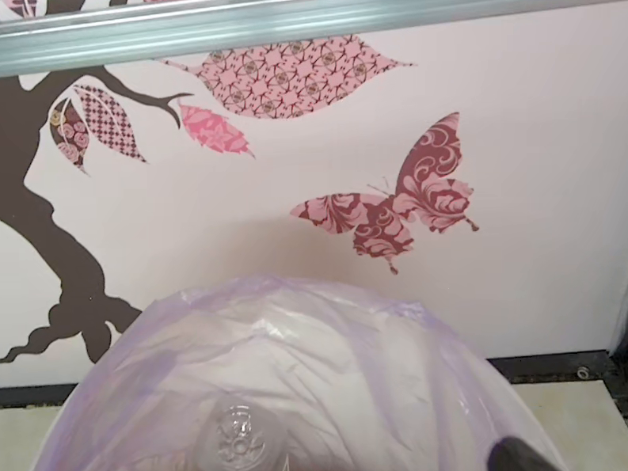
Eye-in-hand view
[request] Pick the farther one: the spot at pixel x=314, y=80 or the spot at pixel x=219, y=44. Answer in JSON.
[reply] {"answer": "spot at pixel x=314, y=80"}
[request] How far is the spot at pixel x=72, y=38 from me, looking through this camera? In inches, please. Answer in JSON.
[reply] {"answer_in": 13.1}
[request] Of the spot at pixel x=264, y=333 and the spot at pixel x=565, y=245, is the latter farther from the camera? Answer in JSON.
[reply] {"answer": true}
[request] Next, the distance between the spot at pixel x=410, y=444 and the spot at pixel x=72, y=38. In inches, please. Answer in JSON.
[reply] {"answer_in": 13.8}
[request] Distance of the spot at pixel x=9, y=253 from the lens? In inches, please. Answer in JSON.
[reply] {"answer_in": 20.6}
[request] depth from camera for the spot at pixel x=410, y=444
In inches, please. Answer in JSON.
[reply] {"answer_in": 15.7}
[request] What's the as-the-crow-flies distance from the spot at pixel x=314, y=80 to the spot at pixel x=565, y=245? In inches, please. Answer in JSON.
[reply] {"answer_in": 12.8}
